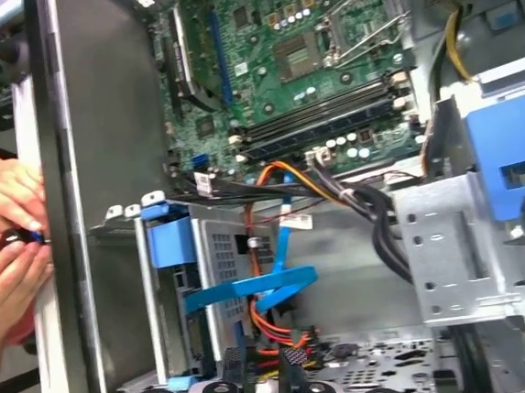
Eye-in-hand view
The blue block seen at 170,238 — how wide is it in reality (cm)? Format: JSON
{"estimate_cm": 2.7}
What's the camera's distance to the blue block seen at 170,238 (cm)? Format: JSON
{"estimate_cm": 22.6}
